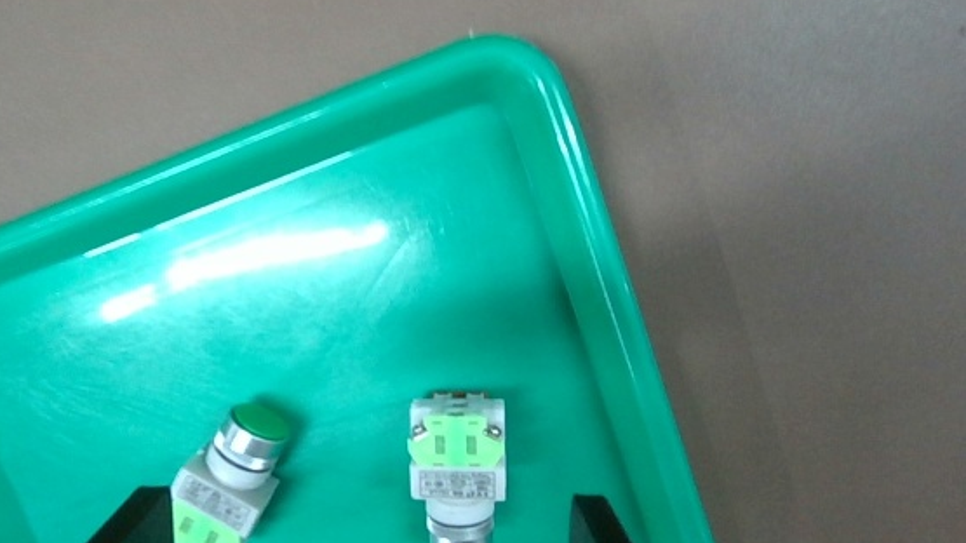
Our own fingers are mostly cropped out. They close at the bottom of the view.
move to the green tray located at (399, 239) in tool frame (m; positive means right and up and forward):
[+0.004, +0.068, +0.121]
